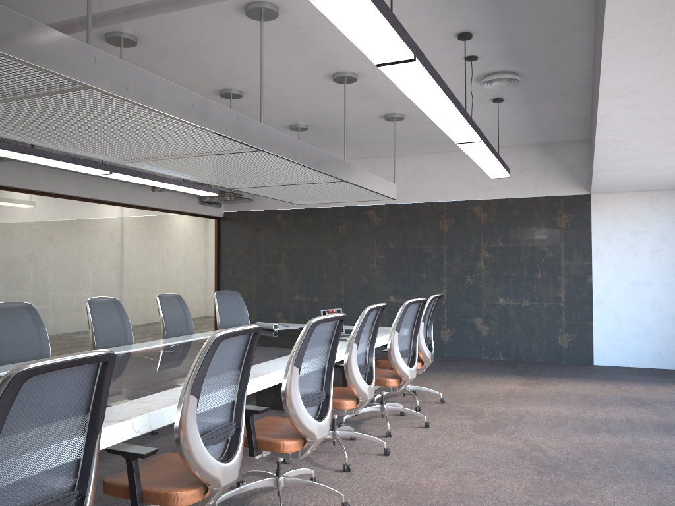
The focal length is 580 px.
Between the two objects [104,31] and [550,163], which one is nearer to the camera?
[104,31]

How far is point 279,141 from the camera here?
178 inches

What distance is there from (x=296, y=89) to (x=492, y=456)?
4095 millimetres

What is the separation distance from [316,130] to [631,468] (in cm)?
561

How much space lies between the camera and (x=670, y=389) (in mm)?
6854

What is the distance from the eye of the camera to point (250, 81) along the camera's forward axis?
236 inches

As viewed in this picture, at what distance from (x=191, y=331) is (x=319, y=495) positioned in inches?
128

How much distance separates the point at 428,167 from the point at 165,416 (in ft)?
25.0

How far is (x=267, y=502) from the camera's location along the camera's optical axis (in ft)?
11.7

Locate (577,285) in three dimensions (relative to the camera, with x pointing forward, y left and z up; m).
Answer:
(8.77, -3.60, -0.49)

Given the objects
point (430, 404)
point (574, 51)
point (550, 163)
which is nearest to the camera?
point (574, 51)

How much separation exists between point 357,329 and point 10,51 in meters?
2.71

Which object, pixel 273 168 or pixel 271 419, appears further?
pixel 273 168

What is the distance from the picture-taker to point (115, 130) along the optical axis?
377cm

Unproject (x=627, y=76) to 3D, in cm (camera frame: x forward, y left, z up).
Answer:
(342, -170, 103)

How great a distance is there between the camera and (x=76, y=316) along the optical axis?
8.14m

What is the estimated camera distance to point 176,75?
5.80 metres

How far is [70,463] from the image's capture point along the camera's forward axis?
6.43 feet

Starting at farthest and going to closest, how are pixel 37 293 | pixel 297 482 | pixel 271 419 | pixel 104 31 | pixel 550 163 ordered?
pixel 550 163 → pixel 37 293 → pixel 104 31 → pixel 271 419 → pixel 297 482

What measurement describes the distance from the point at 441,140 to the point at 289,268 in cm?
368

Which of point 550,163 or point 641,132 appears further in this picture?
point 550,163

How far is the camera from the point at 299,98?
21.6 feet

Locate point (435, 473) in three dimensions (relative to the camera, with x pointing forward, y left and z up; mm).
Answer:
(4055, -679, -1530)
